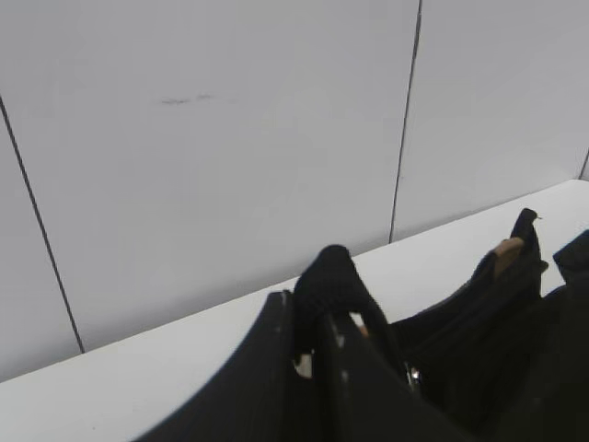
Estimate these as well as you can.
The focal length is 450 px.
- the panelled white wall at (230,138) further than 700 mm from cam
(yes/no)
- No
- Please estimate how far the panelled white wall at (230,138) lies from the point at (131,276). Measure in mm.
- 167 mm
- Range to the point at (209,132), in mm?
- 414 mm
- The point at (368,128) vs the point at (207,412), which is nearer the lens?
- The point at (207,412)
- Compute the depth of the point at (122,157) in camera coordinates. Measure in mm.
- 388 mm
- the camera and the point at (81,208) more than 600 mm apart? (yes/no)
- No
